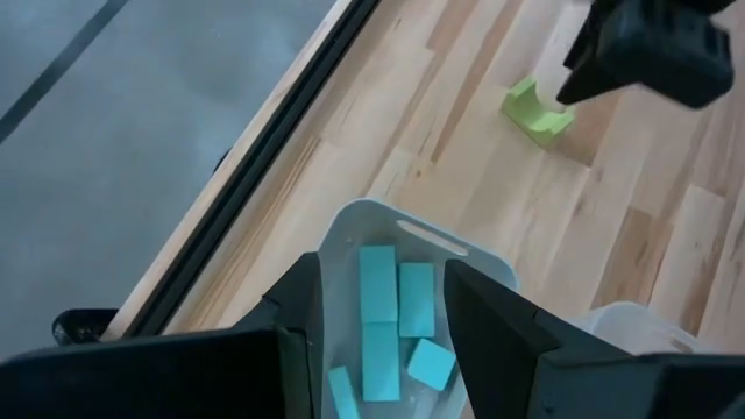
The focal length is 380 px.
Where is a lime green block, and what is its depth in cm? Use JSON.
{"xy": [541, 122], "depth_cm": 36.1}
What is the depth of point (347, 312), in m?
0.326
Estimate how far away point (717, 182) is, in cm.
35.9
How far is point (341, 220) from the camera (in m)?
0.280
